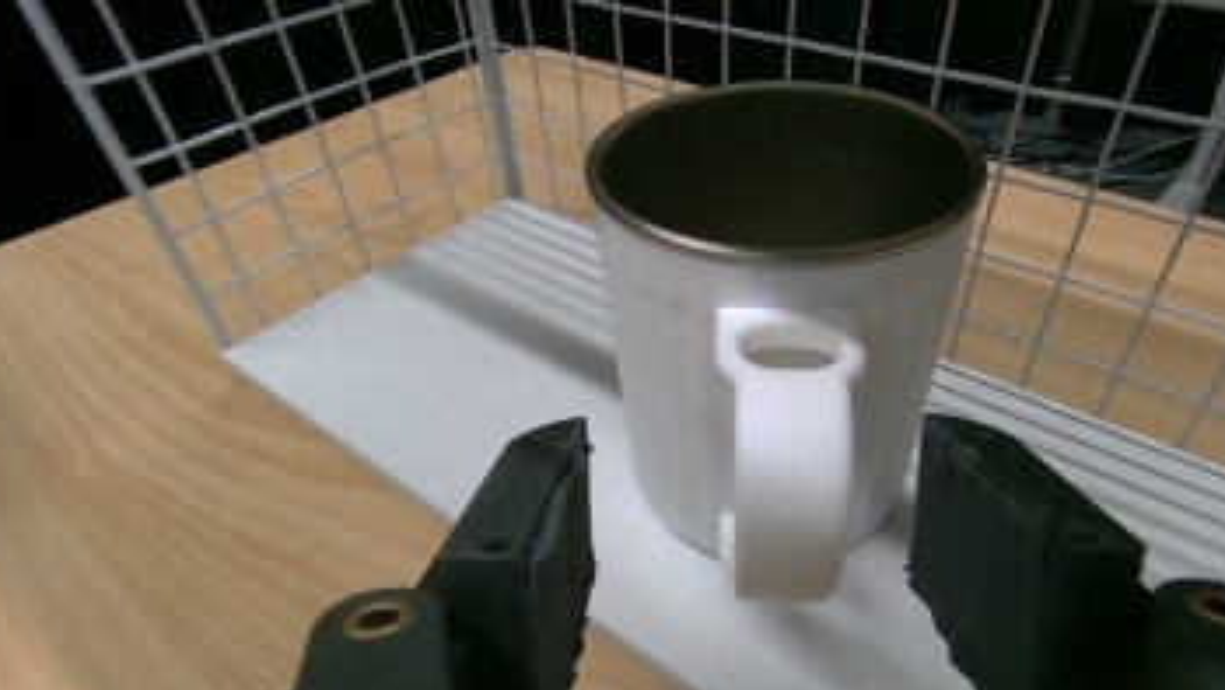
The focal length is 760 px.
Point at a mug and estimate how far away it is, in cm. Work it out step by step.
Position in the image: (789, 190)
Opposite edges: (688, 539), (808, 86)
Size in pixels = √((808 − 688)² + (539 − 86)²) = 469 px
Real size ≈ 12.8 cm
Depth = focal length × real size ÷ size in pixels = 760 × 12.8 ÷ 469 = 20.7 cm
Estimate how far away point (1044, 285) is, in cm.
33.8
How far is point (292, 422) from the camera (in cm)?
29.0
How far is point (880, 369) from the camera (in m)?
0.168
